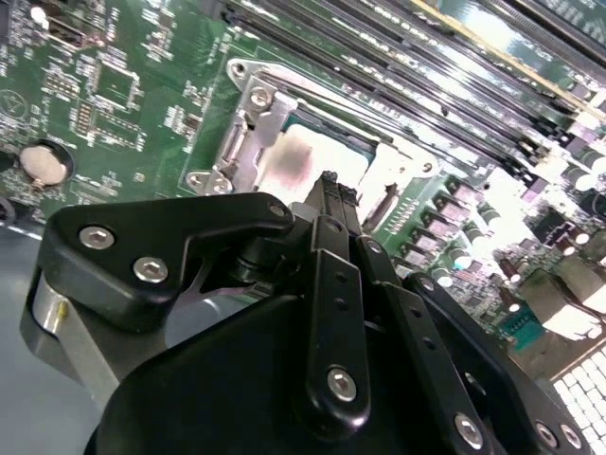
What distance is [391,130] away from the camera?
0.164 m

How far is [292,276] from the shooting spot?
0.346 feet

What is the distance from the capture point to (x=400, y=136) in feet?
0.541

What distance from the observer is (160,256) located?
0.075 m

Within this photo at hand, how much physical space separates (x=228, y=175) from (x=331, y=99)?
0.190ft

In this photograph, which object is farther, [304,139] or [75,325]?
[304,139]

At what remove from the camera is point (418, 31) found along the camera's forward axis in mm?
142

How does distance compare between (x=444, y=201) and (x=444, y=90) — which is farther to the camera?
(x=444, y=201)

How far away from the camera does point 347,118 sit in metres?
0.161

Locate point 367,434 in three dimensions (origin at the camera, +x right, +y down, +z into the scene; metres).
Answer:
(0.011, 0.036, 0.064)

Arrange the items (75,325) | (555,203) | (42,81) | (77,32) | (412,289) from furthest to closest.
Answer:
(555,203) → (42,81) → (77,32) → (412,289) → (75,325)

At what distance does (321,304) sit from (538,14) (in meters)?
0.135

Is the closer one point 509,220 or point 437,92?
point 437,92

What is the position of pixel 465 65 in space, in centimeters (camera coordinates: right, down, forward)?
(6.5, -6.4, 14.9)

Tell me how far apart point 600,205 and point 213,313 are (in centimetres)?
19.7

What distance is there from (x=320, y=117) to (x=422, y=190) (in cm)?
6.1

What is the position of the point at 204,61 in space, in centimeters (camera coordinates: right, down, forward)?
(-4.0, -6.7, 15.2)

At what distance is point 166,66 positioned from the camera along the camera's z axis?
15.4 centimetres

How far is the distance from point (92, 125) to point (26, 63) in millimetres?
33

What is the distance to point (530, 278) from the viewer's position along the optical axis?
0.676ft

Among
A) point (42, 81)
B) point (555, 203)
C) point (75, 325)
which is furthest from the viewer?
point (555, 203)

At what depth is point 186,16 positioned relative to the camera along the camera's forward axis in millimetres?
144

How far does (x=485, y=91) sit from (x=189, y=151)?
13.0 cm
